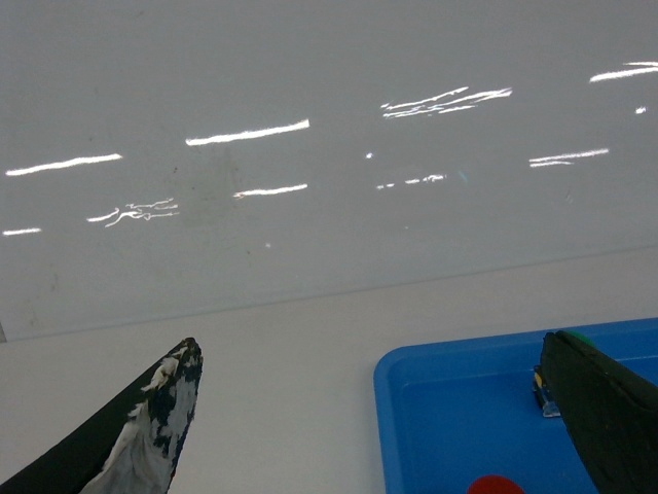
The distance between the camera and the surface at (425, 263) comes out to 53.9 centimeters.
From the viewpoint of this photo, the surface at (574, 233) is 53.0 centimeters away.
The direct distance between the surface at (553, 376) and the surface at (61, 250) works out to 60.2 centimeters.
